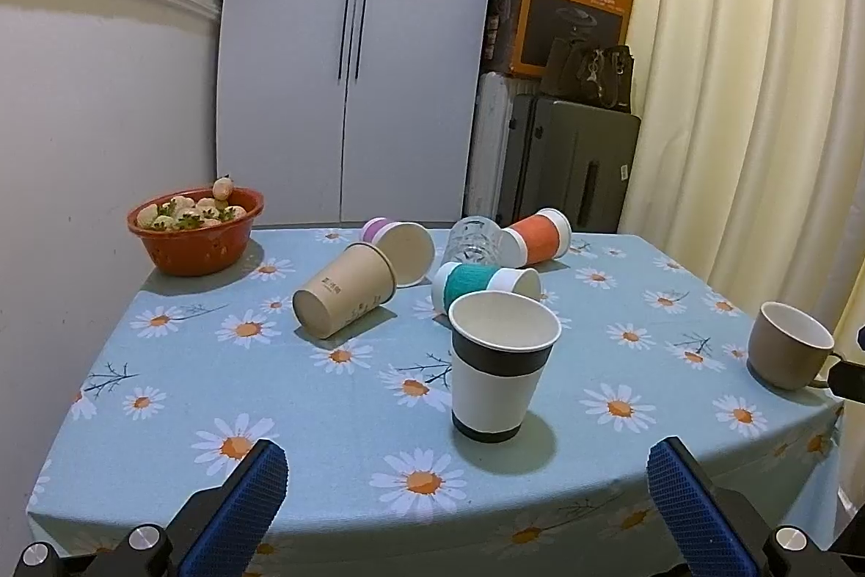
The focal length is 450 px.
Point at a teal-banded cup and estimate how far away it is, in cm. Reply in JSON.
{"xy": [458, 279], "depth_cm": 43.4}
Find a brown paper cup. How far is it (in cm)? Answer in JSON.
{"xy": [356, 282], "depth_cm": 40.6}
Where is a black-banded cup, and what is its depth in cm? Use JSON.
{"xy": [498, 391], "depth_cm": 28.9}
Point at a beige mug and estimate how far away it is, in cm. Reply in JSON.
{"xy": [791, 345], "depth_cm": 37.9}
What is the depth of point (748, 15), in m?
0.865
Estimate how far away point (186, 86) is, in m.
1.099
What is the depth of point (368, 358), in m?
0.390
